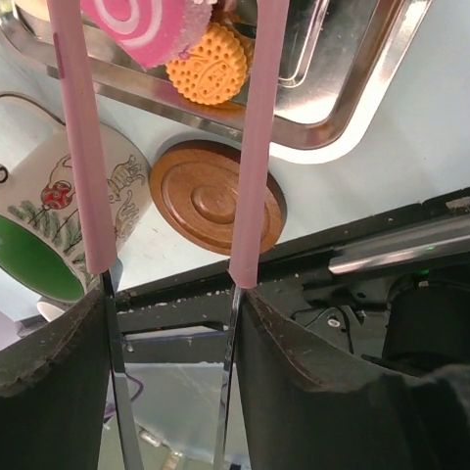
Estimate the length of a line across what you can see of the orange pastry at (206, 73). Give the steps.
Physical span: about 4.7 cm
Opposite edges: (183, 95), (242, 41)
Apparent span = sqrt((242 - 183)^2 + (95 - 41)^2) = 80 px
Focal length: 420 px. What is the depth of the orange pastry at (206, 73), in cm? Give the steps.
Distance from the camera = focal length * physical span / apparent span = 420 * 4.7 / 80 = 24.7 cm
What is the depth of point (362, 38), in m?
0.199
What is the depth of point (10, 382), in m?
0.065
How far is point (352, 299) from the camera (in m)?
0.331
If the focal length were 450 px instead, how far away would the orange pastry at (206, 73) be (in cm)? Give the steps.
Distance from the camera = focal length * physical span / apparent span = 450 * 4.7 / 80 = 26.4 cm
